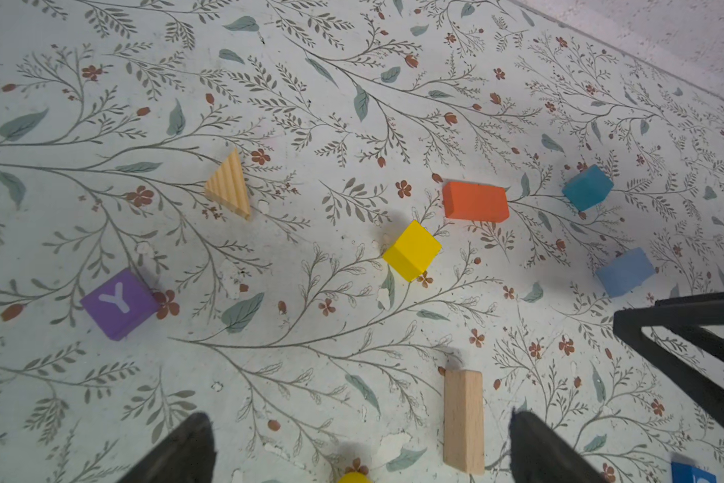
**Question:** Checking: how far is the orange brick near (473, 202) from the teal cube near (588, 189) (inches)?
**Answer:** approx. 5.4in

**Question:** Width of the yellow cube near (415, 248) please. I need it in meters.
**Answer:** approx. 0.031m

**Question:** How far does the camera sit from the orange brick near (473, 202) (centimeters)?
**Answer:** approx. 31.6cm

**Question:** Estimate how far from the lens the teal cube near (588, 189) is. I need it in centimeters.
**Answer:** approx. 35.4cm

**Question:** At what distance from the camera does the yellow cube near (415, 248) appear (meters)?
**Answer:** approx. 0.265m

